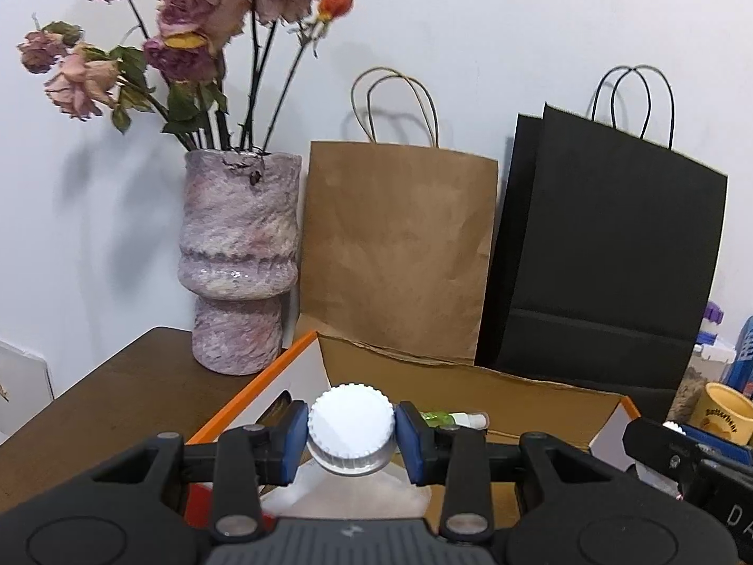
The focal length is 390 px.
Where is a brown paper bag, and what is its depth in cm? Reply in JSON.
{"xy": [397, 224], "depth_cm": 39.6}
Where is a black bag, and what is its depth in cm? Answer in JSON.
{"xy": [602, 267], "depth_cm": 32.9}
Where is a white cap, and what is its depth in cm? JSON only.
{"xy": [350, 419], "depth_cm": 13.3}
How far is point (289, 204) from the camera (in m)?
0.386
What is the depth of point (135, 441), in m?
0.295
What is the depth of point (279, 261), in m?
0.397
